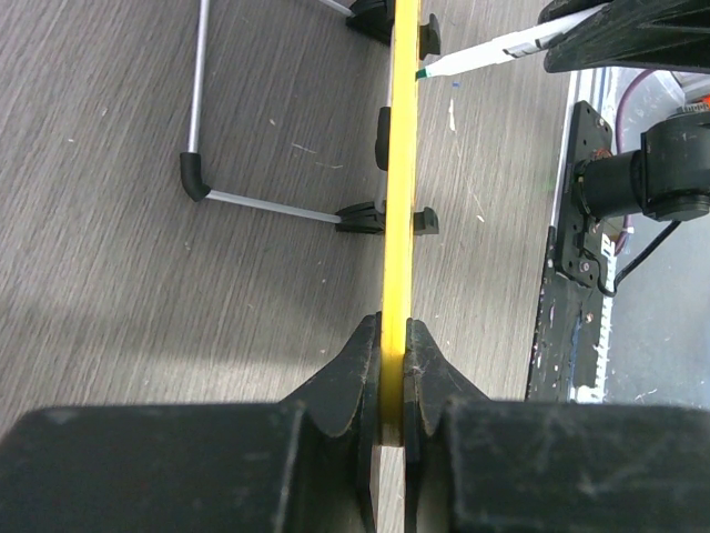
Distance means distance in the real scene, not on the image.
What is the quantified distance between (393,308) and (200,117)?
211mm

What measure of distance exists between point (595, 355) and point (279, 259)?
36.9cm

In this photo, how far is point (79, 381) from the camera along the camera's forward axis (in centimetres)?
23.3

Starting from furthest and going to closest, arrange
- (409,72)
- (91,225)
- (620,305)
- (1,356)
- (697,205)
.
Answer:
(620,305)
(697,205)
(91,225)
(1,356)
(409,72)

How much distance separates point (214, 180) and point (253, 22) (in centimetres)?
10.4

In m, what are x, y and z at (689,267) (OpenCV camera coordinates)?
(0.493, 0.001, 0.661)

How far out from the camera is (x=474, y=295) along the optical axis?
15.45 inches

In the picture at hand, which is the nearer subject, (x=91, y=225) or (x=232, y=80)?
(x=91, y=225)

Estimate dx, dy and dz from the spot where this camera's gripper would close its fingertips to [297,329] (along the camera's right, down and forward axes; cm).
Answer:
(-4.5, 2.0, 15.0)

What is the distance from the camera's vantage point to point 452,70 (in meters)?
0.199

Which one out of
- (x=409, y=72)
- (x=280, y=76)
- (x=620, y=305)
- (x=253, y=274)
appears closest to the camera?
(x=409, y=72)

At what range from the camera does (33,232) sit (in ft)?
0.751

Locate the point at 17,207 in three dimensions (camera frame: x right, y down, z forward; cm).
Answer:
(-15.0, -2.7, 22.6)

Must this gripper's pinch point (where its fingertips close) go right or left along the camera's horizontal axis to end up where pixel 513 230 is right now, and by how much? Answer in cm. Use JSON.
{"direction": "right", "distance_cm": 13.4}

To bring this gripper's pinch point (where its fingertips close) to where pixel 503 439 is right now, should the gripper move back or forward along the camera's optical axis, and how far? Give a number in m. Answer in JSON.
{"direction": "back", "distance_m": 0.118}

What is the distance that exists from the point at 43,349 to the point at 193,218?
0.093m

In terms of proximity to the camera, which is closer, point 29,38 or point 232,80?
point 29,38

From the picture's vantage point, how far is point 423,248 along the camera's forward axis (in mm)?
364

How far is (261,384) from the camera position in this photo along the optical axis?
283mm

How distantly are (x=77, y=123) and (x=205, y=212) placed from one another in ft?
0.235

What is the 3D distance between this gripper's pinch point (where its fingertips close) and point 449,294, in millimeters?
236

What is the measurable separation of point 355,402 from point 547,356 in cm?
41.0

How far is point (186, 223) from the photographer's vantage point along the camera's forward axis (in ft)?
0.877

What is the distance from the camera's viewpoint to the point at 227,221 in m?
0.280

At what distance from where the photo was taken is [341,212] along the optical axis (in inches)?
12.62

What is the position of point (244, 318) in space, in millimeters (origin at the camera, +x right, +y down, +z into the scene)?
(-62, 29, 280)

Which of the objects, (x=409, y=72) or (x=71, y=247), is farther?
(x=71, y=247)
